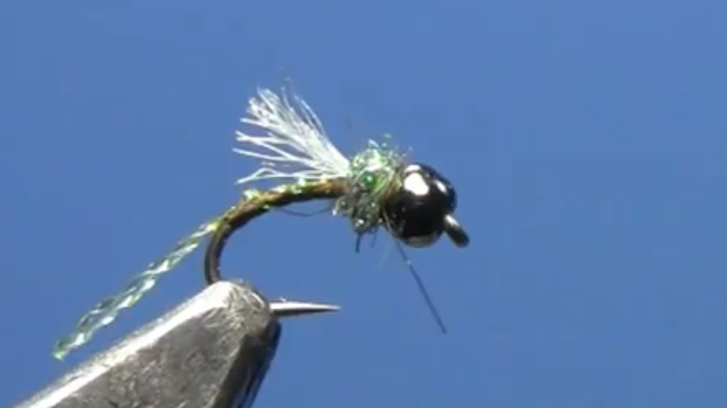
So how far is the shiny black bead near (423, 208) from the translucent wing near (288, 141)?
About 0.7 centimeters.
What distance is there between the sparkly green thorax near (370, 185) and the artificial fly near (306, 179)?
About 0.2 centimeters.
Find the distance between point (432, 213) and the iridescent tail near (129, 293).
About 0.9 centimeters.
